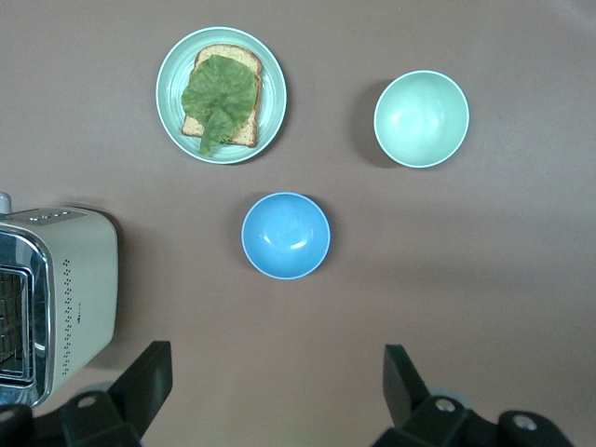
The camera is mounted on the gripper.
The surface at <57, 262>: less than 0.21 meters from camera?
no
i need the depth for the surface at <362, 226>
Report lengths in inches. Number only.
23.6
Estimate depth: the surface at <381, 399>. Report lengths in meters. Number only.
0.650
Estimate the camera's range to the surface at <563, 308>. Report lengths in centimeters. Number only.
60.8
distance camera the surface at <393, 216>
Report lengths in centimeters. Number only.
59.3
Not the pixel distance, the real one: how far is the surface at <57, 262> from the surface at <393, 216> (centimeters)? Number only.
48.5
